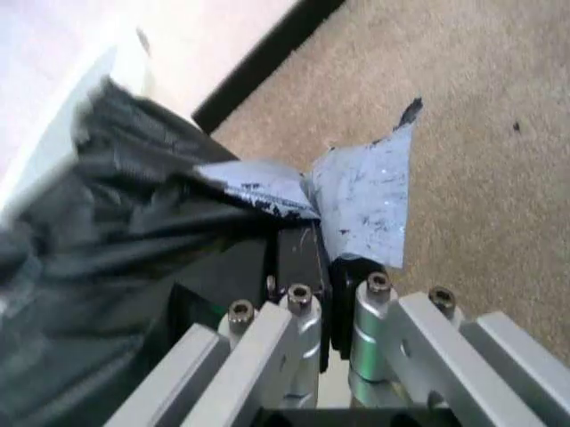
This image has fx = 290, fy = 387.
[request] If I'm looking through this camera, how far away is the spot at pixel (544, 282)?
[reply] 22.2 cm
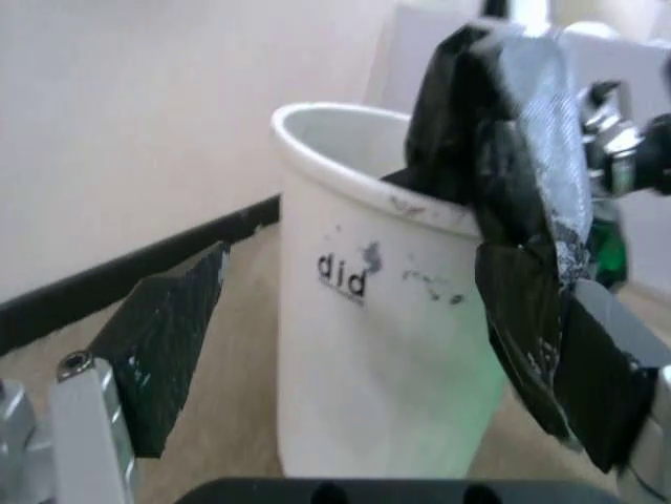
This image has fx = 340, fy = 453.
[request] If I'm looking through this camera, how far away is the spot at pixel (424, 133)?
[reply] 18.5 cm
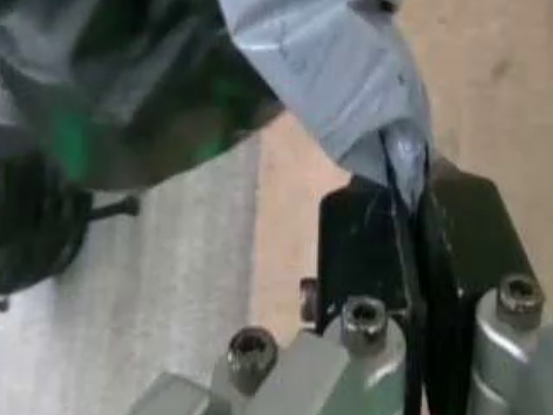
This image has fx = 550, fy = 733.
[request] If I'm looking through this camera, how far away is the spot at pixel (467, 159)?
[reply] 51.6 cm
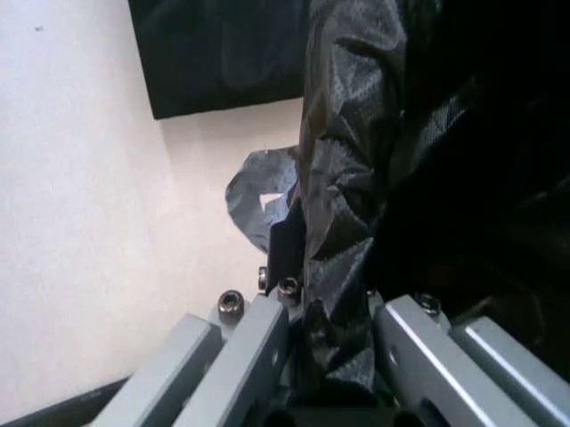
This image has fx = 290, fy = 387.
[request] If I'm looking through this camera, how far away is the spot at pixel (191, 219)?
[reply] 46.4 cm
